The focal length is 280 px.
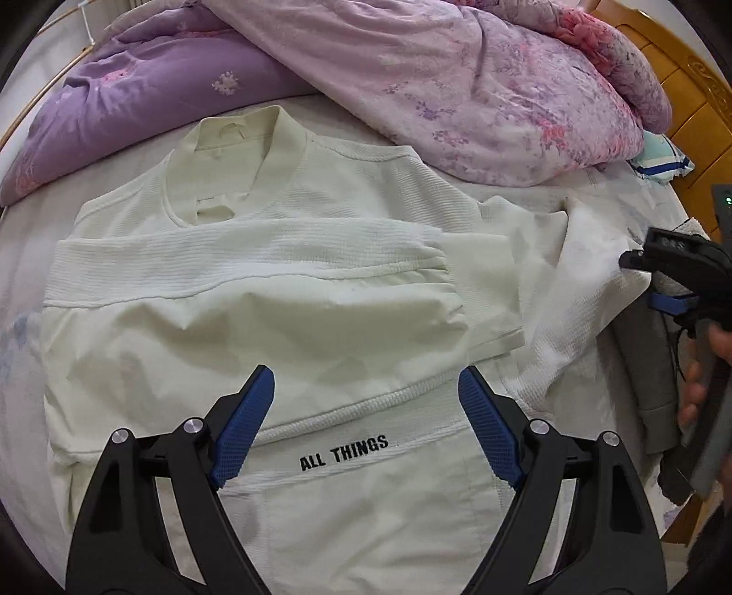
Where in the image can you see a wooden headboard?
(686,90)

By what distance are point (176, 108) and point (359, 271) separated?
360 mm

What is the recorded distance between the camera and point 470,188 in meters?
0.29

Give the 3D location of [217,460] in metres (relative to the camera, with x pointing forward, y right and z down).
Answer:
(0.062, -0.043, 0.048)

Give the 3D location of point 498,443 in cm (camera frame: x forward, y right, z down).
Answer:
(7.6, 4.4, 4.9)

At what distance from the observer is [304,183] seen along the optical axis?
0.26 metres

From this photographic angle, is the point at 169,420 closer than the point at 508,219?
Yes

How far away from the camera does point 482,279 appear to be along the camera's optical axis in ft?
0.71

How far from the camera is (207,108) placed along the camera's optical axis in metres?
0.28

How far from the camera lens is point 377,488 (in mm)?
174

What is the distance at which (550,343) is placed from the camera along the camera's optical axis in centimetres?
19.9

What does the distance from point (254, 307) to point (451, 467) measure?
0.19m

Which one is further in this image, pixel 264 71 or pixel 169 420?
pixel 264 71

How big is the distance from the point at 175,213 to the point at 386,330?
246mm

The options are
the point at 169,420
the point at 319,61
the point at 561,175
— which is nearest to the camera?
the point at 169,420

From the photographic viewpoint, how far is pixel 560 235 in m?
0.29

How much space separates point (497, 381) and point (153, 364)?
0.28 m

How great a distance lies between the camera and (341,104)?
287 millimetres
